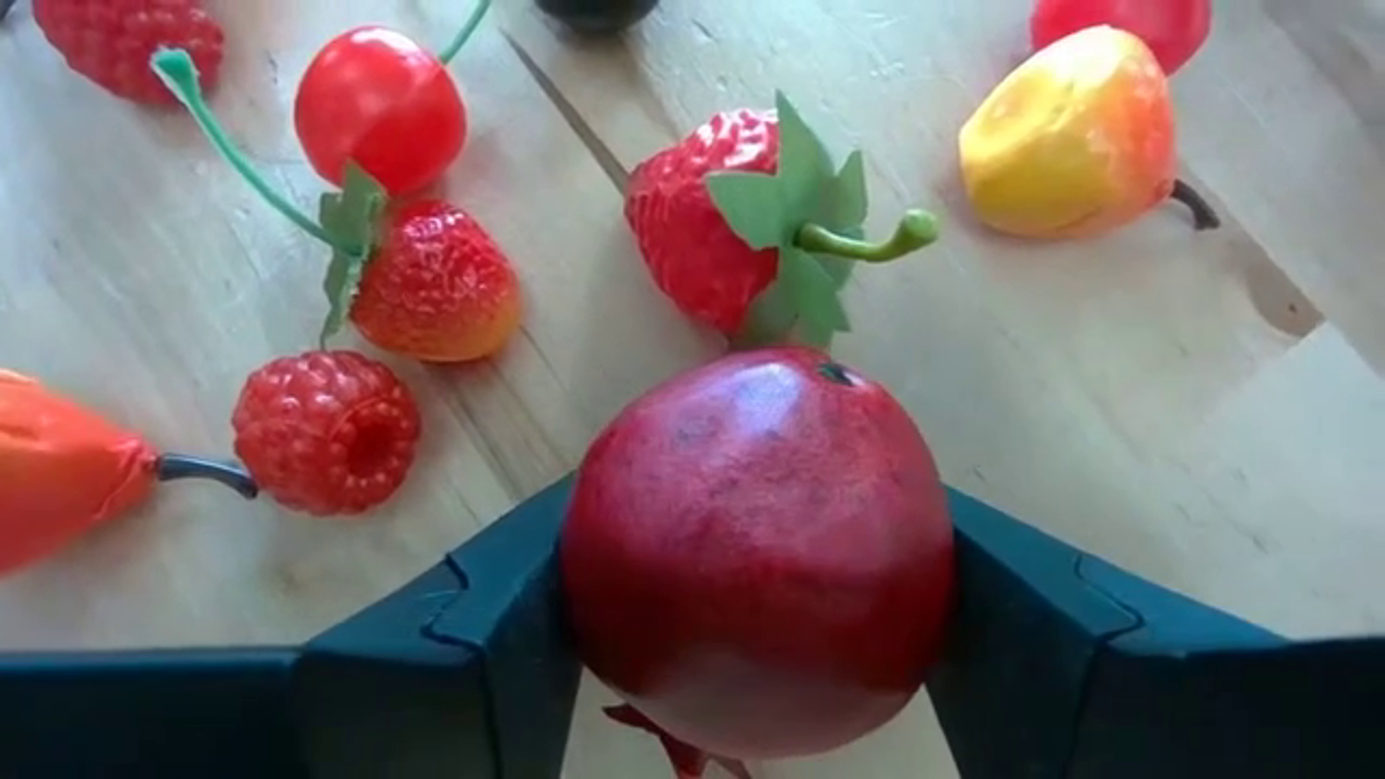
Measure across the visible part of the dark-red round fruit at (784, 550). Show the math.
Actual size ≈ 4.4 cm
Edges: (564, 595), (949, 518)
Apparent size = √((949 - 564)² + (595 - 518)²) = 393 px
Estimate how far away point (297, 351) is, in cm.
11.5
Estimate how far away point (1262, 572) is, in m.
0.11
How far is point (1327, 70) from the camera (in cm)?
13.0
